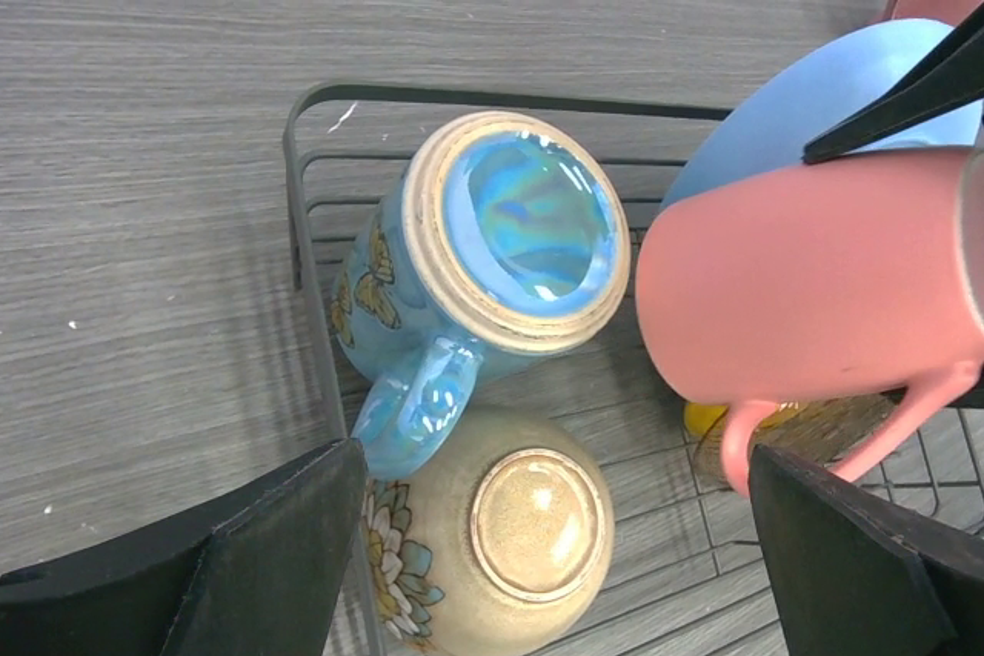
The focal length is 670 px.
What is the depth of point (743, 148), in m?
0.280
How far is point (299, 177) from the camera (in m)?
0.211
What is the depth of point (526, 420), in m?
0.273
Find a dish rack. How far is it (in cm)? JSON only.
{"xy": [323, 206], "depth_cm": 32.6}
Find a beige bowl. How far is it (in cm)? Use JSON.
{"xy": [491, 530], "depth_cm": 24.6}
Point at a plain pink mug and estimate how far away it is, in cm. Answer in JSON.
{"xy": [835, 284], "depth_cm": 18.1}
